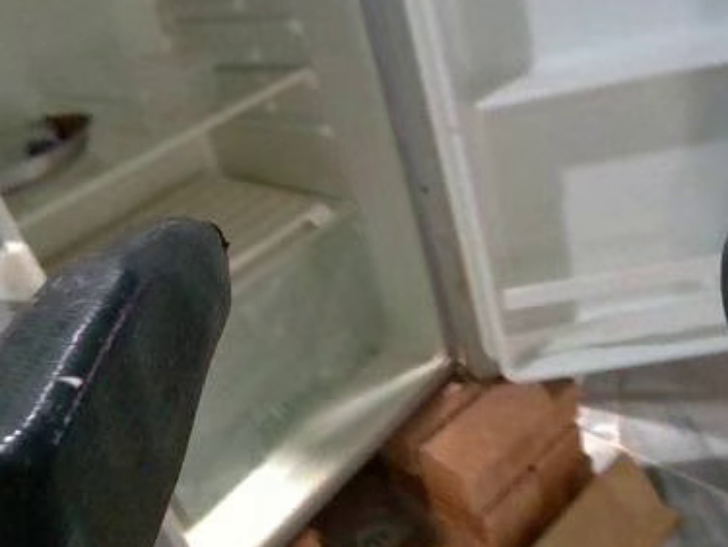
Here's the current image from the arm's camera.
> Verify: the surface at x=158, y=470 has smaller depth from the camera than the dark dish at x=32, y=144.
Yes
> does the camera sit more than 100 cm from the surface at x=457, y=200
No
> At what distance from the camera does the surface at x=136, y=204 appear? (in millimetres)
Around 1016 mm
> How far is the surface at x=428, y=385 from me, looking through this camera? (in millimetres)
Around 1004 mm
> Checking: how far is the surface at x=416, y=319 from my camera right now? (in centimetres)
Around 101.4 cm
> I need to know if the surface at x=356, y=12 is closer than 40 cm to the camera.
No
